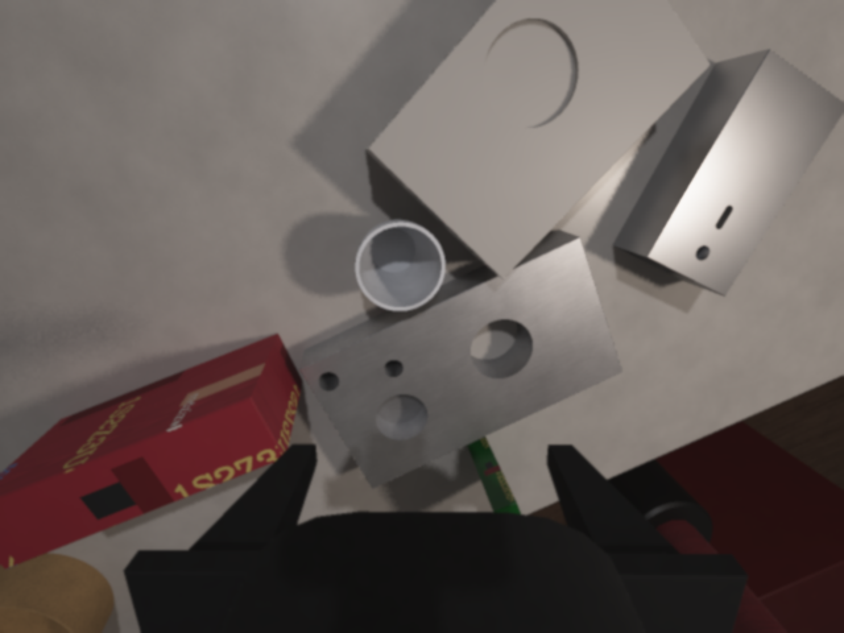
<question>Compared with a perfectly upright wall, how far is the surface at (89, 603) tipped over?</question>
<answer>1 deg</answer>
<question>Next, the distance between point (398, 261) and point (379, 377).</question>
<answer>8 cm</answer>
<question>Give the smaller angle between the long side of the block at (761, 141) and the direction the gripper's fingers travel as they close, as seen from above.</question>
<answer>64 deg</answer>
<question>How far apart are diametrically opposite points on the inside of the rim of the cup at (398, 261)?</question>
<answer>5 cm</answer>
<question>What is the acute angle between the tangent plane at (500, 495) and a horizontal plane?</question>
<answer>90 deg</answer>
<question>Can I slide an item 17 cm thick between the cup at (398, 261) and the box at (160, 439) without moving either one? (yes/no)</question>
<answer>no</answer>
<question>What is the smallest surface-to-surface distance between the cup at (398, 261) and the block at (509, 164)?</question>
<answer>1 cm</answer>
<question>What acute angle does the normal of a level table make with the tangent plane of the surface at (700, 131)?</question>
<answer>0 deg</answer>
